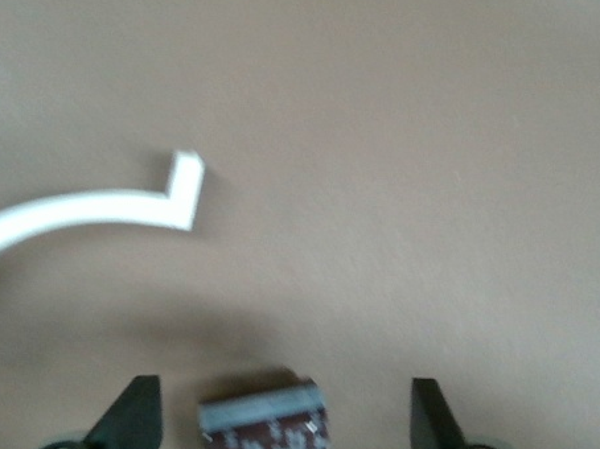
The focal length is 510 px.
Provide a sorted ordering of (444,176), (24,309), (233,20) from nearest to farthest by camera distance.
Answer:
(24,309), (233,20), (444,176)

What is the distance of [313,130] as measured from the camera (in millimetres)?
217

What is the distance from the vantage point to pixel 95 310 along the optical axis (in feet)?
0.63

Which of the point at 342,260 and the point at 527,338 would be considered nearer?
the point at 342,260

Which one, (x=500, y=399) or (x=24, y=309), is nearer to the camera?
(x=24, y=309)

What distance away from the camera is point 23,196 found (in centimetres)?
18.6

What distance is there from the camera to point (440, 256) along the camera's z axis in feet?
0.77

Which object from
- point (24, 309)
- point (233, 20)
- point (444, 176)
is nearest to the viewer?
point (24, 309)

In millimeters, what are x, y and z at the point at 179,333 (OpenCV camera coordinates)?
(-47, 43, 202)

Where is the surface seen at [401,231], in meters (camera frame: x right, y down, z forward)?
(0.045, 0.003, 0.229)

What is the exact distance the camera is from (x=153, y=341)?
0.20 meters

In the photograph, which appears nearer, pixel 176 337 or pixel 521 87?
pixel 176 337

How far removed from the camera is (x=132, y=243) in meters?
0.20

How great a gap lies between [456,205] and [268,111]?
0.10 metres

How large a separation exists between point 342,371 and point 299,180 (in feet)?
0.28

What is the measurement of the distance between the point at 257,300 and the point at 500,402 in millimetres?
132

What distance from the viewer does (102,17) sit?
0.636 feet

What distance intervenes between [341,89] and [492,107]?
0.08m

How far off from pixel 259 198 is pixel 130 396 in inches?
3.76

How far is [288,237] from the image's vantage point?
214 millimetres

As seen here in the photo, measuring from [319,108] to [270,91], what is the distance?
0.072ft

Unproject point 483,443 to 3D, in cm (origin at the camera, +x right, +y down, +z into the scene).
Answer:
(8.7, 10.4, 24.1)

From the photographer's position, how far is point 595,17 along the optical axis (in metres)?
0.26
